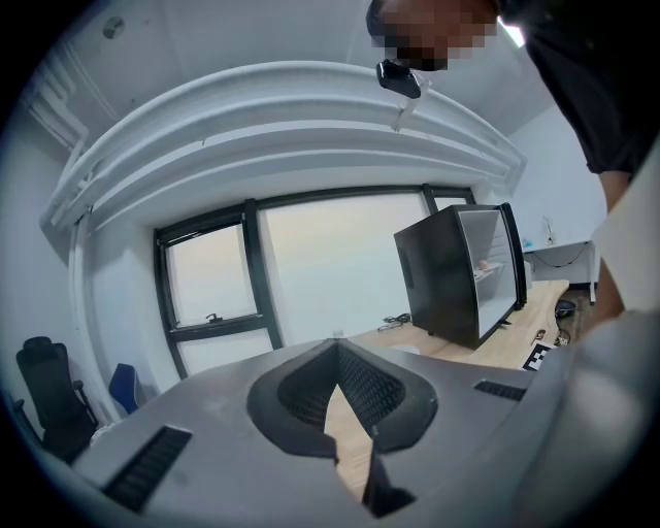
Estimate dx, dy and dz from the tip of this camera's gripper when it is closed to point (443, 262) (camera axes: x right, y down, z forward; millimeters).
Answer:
(369, -57, 354)

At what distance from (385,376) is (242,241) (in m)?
1.226

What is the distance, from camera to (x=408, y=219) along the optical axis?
4.465ft

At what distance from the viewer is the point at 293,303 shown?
111.0 cm

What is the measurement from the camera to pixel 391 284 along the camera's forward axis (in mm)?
1248

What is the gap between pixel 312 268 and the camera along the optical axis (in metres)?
1.157

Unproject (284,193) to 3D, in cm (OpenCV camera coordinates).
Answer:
(-37.3, -54.0, 110.7)

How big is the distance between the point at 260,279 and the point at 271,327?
33.5cm

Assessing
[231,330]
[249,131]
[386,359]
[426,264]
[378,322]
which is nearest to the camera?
[386,359]

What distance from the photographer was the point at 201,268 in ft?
3.219

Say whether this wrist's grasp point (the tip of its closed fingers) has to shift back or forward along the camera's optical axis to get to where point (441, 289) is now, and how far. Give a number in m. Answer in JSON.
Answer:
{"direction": "forward", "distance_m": 0.381}

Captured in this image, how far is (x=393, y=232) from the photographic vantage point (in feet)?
4.295

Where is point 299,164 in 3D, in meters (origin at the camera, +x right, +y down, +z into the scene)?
(-0.214, -0.641, 0.895)

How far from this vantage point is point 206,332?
35.95 inches

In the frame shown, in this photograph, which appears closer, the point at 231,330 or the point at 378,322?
the point at 231,330

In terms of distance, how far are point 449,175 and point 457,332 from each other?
5.276 feet

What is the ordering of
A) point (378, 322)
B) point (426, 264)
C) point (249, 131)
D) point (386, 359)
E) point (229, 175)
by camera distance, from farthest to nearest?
point (378, 322)
point (229, 175)
point (249, 131)
point (426, 264)
point (386, 359)

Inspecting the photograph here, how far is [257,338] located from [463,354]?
1177 millimetres

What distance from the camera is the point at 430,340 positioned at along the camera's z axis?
21.38 inches

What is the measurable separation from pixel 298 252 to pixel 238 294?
54.7cm

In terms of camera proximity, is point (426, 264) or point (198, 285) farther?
point (198, 285)

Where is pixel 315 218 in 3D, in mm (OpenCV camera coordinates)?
(-141, -361, 1201)

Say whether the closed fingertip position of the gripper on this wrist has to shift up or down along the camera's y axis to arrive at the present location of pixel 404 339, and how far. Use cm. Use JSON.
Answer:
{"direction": "down", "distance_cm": 28.9}

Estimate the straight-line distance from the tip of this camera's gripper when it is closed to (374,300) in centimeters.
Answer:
117.4

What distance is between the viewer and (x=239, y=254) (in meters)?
1.048

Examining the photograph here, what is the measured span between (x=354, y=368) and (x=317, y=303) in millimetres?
1082

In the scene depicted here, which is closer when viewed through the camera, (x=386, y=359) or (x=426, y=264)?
(x=386, y=359)
